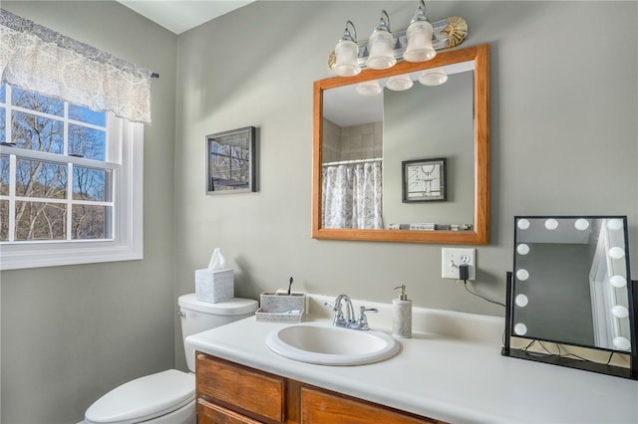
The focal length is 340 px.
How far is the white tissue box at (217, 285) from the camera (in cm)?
177.9
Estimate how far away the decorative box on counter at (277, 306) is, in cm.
154.7
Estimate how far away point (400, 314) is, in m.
1.272
